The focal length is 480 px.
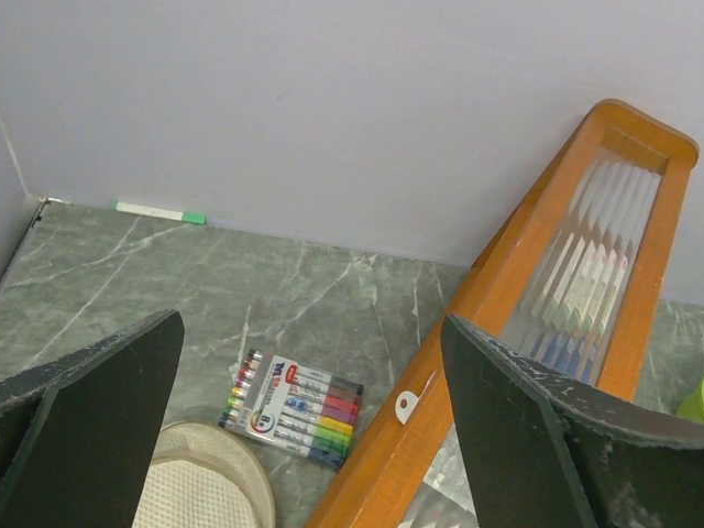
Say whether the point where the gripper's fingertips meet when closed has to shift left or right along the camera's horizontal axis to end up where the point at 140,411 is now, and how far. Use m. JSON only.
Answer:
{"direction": "left", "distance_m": 0.040}

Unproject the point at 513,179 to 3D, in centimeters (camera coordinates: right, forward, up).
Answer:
(19.7, 59.0, 10.3)

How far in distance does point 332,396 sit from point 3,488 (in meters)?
0.48

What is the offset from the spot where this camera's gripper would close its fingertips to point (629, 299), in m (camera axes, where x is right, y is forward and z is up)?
(0.207, 0.190, -0.007)

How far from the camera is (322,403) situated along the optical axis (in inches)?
20.86

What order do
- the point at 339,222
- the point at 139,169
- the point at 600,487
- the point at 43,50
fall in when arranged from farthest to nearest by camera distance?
1. the point at 339,222
2. the point at 139,169
3. the point at 43,50
4. the point at 600,487

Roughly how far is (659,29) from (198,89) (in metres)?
0.45

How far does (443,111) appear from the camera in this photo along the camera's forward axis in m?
0.52

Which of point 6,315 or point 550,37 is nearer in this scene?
point 550,37

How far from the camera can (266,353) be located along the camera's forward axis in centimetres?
55.1

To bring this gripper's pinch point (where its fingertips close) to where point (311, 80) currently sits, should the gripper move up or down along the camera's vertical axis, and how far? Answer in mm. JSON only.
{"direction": "up", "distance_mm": 208}

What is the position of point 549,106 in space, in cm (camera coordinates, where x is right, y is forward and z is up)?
(21.0, 51.5, 16.8)

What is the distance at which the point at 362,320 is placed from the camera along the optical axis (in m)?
0.62

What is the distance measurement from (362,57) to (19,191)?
46.8 centimetres

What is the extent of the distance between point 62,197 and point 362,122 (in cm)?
41.9

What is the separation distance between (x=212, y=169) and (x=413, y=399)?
379 millimetres

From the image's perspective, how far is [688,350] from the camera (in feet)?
2.40

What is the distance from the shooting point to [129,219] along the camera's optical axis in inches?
24.59

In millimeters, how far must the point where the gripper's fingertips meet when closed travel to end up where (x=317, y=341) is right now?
443

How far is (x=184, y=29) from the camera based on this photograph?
450 millimetres

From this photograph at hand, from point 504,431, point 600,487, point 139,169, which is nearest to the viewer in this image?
point 600,487

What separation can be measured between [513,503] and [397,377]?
0.50 meters

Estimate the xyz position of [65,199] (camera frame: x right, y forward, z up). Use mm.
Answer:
(-388, 622, 87)

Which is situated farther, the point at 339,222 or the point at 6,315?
the point at 339,222

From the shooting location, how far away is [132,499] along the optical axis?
0.11 metres

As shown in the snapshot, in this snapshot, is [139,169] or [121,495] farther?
[139,169]

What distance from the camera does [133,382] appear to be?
11.2 centimetres
